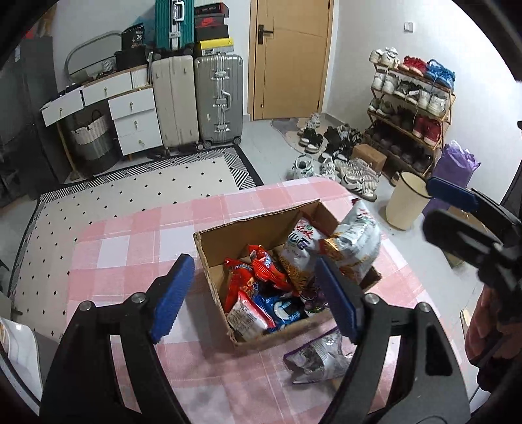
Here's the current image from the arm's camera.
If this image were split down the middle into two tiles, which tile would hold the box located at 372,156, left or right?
right
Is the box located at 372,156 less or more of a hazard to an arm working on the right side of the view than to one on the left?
more
